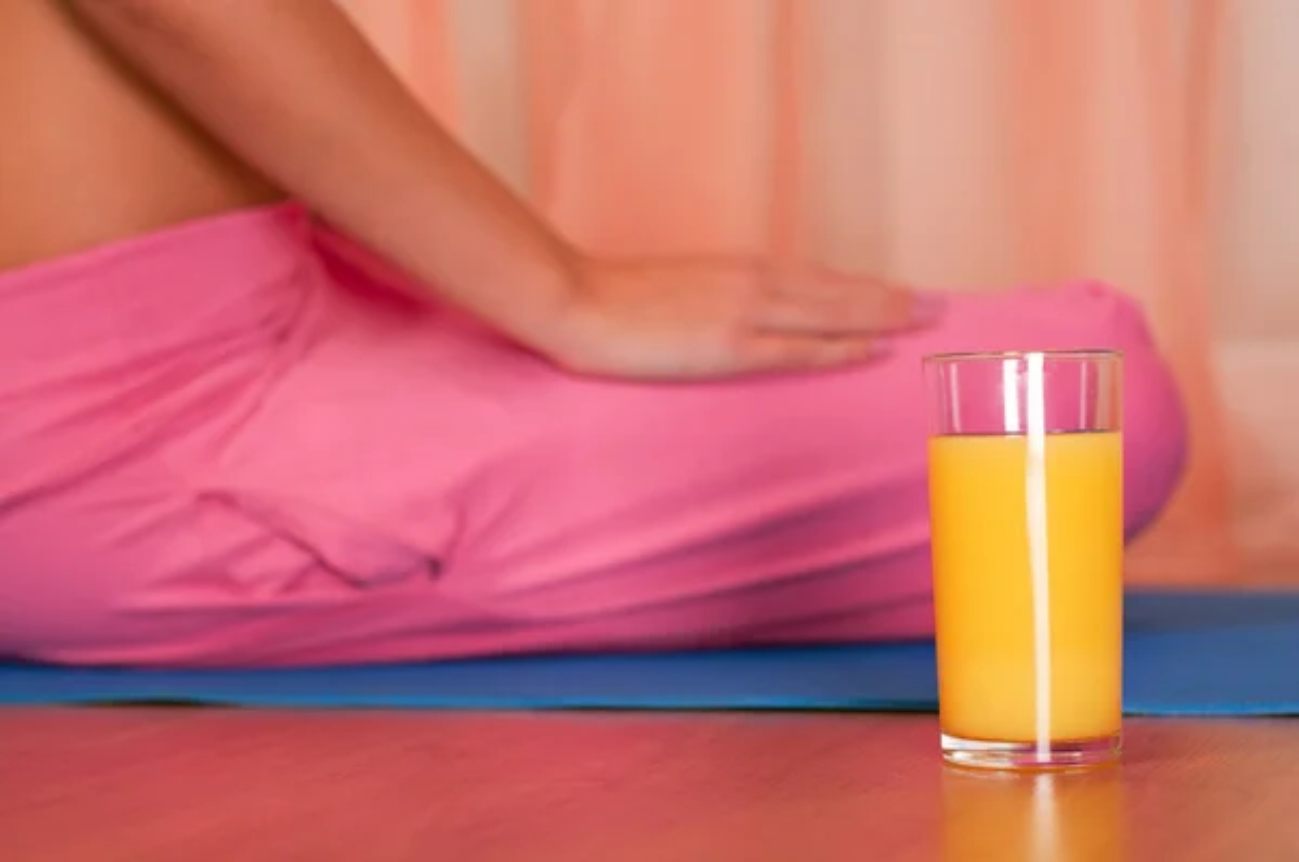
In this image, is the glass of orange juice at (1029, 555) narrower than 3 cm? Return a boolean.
false
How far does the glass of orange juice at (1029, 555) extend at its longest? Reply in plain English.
End to end, the glass of orange juice at (1029, 555) spans about 13.0 cm.
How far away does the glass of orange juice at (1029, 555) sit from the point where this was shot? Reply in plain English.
The glass of orange juice at (1029, 555) appears at a camera distance of 94.0 cm.
